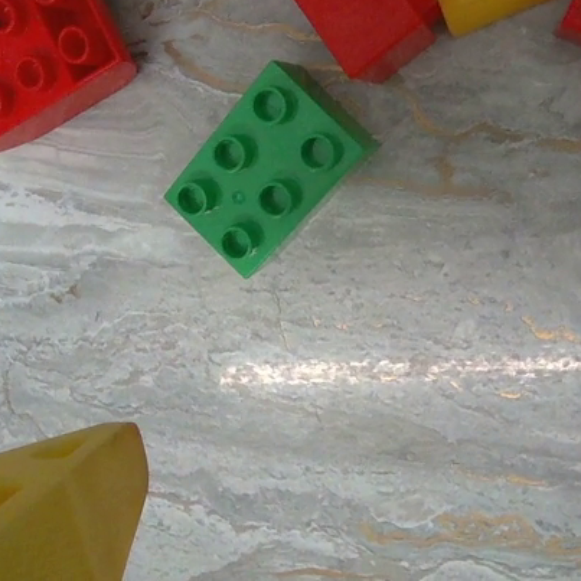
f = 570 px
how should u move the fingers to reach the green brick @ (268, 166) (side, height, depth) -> left 2.5 centimetres, up 2.7 centimetres, forward 6.6 centimetres
